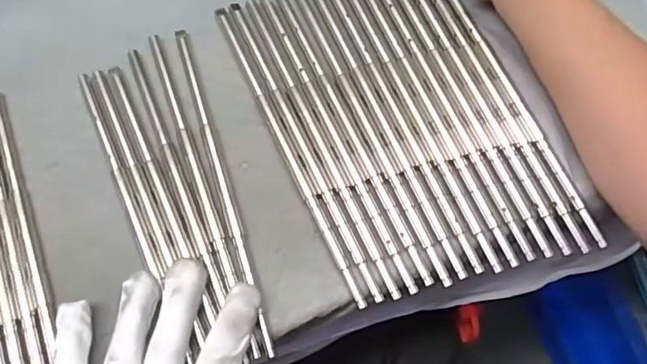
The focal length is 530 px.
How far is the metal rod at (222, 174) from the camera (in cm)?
32.4
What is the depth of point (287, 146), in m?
0.324
